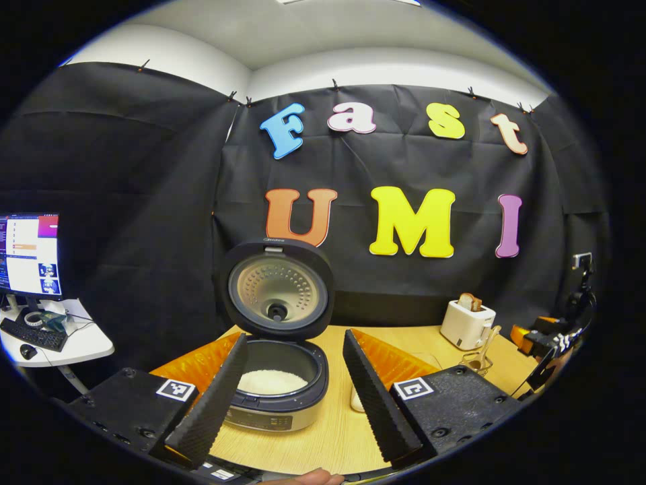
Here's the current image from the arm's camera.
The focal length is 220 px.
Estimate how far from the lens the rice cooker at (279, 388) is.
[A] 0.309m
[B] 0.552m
[A] 0.309m
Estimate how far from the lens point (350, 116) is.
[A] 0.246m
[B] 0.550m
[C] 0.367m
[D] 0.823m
[D] 0.823m
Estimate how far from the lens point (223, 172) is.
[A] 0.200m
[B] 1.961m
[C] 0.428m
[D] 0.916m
[D] 0.916m
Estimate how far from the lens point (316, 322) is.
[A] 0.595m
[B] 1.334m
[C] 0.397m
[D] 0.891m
[C] 0.397m
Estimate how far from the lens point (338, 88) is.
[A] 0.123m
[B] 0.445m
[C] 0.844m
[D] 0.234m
[C] 0.844m
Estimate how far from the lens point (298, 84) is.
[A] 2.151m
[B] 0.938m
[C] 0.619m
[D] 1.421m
[B] 0.938m
